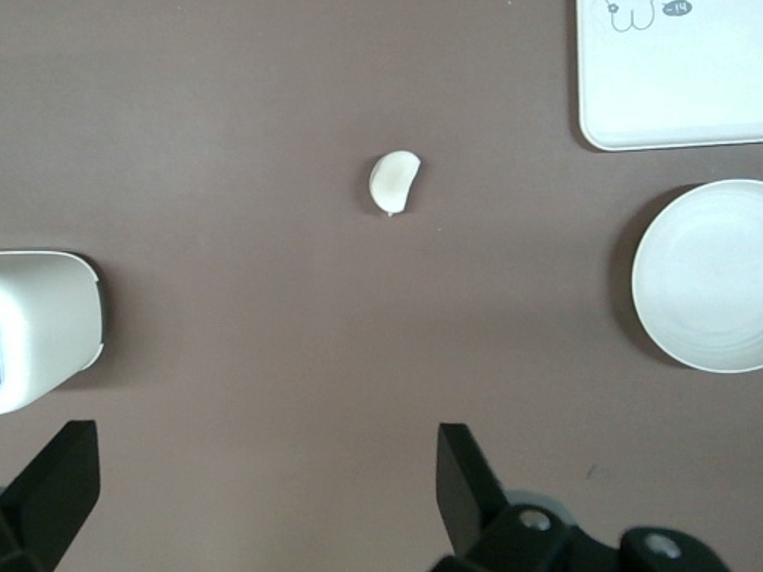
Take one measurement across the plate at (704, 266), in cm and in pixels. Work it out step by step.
Actual span ≈ 19.1 cm
Edge pixels: (703, 186), (703, 369)
Span in the image = 369 - 186 = 183 px
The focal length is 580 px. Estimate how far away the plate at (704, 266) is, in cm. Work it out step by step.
Distance = focal length * actual span / span in the image = 580 * 19.1 / 183 = 60.5 cm
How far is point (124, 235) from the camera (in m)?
0.631
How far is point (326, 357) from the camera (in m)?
0.630
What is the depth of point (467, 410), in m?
0.626
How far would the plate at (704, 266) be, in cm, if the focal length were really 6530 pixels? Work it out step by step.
Distance = focal length * actual span / span in the image = 6530 * 19.1 / 183 = 681.5 cm
